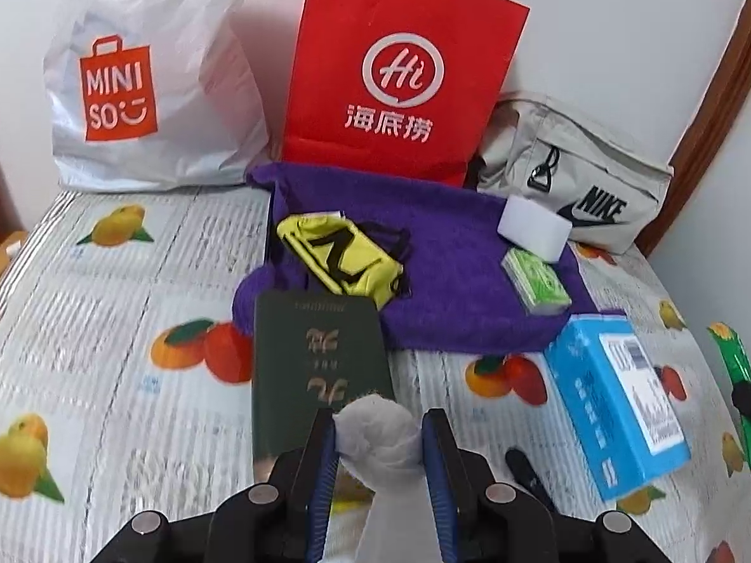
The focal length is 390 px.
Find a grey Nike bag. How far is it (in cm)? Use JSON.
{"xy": [543, 150], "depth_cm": 44.0}
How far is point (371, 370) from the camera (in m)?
0.22
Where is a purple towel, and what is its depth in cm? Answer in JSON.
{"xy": [454, 251], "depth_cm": 41.3}
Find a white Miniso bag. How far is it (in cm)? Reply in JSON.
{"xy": [148, 76], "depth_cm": 23.7}
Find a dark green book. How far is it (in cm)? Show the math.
Pixel: (320, 351)
Edge pixels: (252, 384), (391, 384)
Span in pixels = 391 - 252 = 139 px
True span ≈ 7.6 cm
Depth = focal length · true span / span in pixels = 390 · 7.6 / 139 = 21.3 cm
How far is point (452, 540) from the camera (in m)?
0.07
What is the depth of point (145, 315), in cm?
26.6
